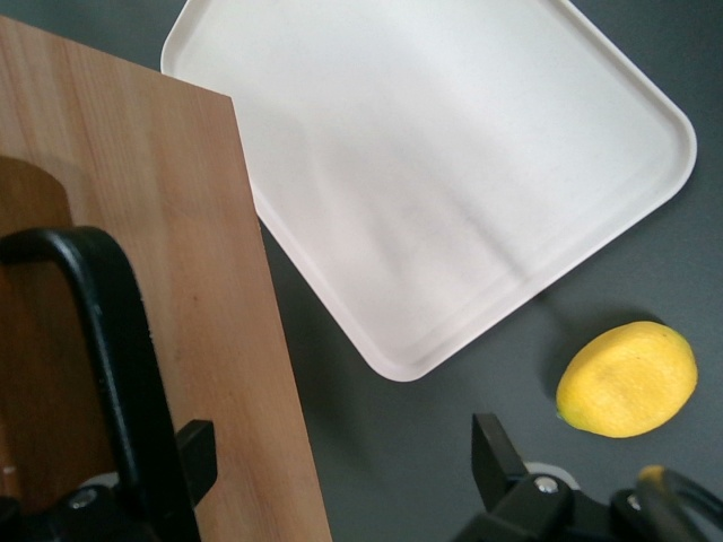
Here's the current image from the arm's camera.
- Relative to my fingertips, how far to the side is the yellow lemon at [634, 377]?
- I'd say 16.4 centimetres right.
- From the tips of the fingers, how far forward along the approach axis is the yellow lemon at [634, 377]?
- About 9.4 centimetres, forward only.
